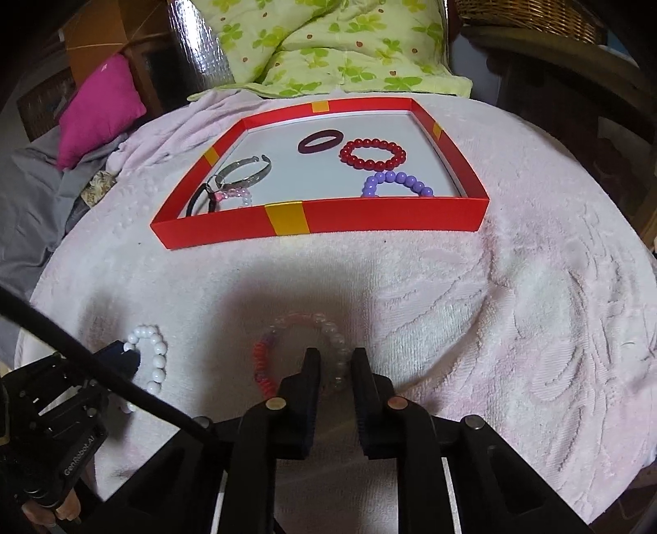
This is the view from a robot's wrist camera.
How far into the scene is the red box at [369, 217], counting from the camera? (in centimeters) About 15.9 cm from the camera.
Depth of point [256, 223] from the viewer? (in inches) The camera is 6.6 in from point [256, 223].
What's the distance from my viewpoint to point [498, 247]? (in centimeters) Looks like 15.1 cm.
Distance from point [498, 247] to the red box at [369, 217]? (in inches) roughly 3.8 in
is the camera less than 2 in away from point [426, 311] no
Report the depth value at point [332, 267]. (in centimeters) Its depth is about 15.6 cm.
